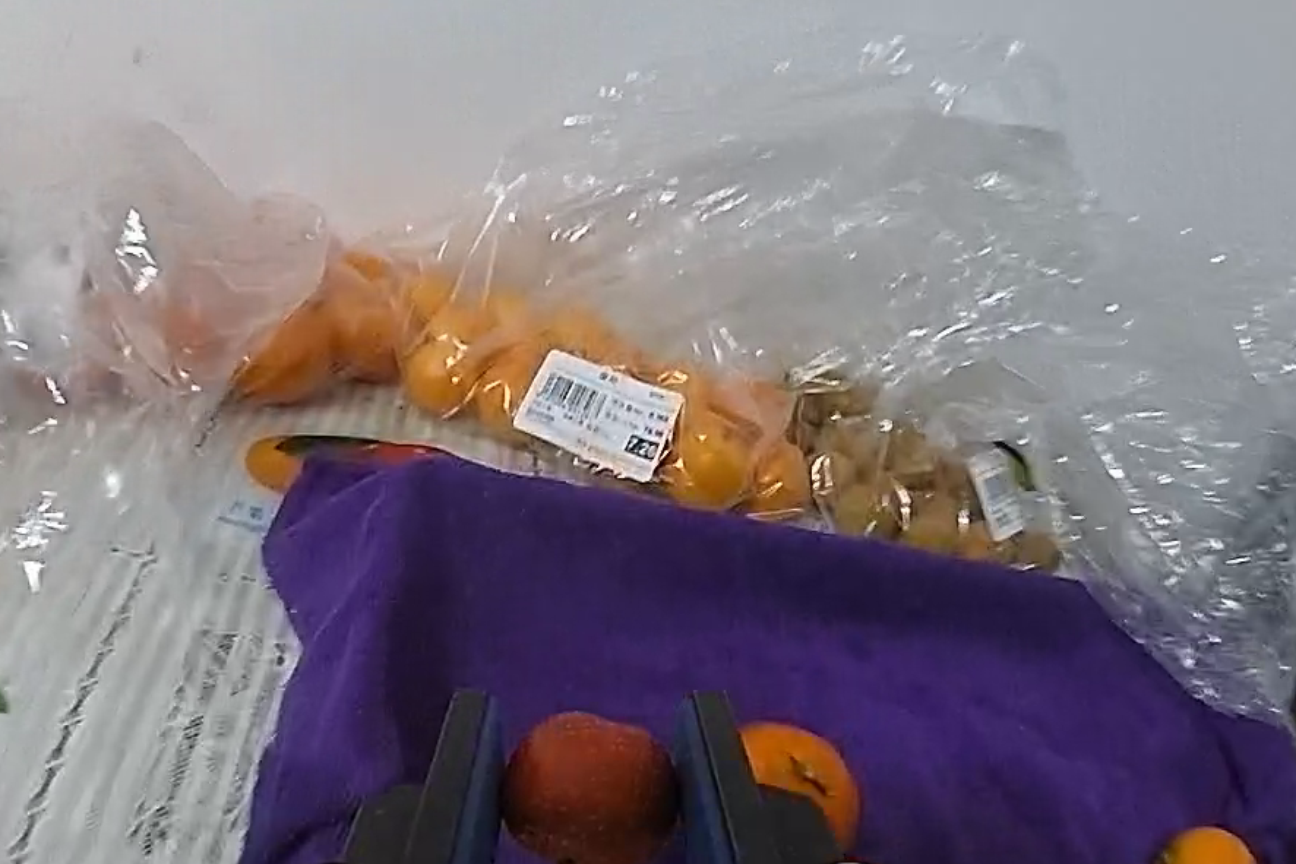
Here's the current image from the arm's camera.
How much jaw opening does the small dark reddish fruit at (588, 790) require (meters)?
Something like 0.023 meters.
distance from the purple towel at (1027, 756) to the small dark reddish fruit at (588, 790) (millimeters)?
Somewhere around 223 millimeters.
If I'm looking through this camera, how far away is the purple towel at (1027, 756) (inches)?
About 10.5 inches.
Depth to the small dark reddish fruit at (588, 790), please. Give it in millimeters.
I'd say 107 millimeters.
